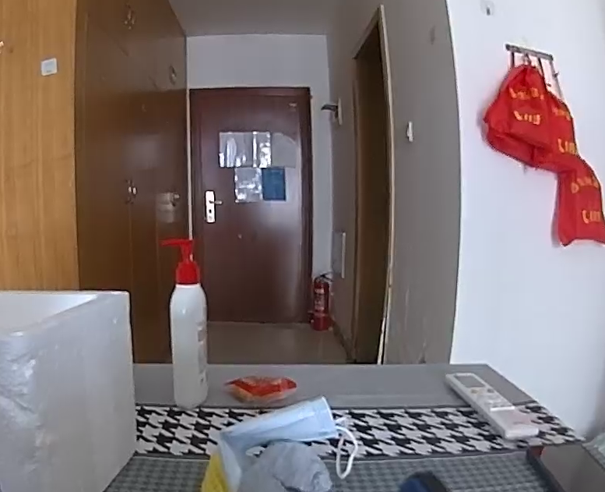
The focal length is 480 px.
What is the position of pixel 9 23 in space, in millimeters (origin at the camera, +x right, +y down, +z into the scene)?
(-1010, -897, 1406)

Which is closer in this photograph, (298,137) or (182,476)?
(182,476)

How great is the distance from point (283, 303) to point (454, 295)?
268.0 centimetres

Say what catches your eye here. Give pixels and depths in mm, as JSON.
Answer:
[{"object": "remote", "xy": [490, 402], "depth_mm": 536}, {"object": "blue face mask", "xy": [287, 422], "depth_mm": 349}, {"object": "red packet", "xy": [262, 387], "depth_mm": 556}, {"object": "grey cloth", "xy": [275, 485], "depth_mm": 320}, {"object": "red-pump bottle", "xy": [187, 345], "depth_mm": 527}, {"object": "white foam box", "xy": [7, 402], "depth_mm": 246}]

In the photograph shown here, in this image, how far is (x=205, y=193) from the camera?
3988 mm

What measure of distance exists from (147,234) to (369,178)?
138.3 centimetres

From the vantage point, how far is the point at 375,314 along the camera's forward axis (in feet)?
9.843

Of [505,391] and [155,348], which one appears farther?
[155,348]

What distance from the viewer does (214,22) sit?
143.25 inches

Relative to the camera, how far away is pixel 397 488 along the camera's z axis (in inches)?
14.97

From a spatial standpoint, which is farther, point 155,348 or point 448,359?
point 155,348

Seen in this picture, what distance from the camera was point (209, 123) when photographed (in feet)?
12.986

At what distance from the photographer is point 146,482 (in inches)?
14.29

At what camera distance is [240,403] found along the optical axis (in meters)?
0.554

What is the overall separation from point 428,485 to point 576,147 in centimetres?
166.3

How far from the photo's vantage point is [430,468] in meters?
0.417

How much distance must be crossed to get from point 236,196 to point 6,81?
264.5 centimetres

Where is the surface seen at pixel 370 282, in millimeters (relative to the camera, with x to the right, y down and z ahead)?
(431, 221, 3008)
